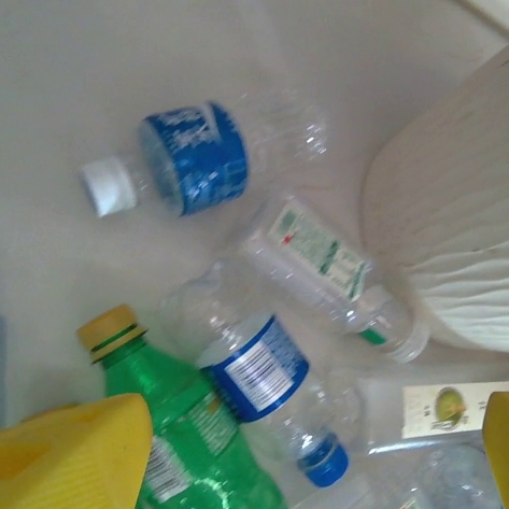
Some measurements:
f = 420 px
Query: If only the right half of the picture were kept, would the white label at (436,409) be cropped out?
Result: No
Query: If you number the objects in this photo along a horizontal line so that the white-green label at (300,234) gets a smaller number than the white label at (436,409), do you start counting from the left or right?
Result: Left
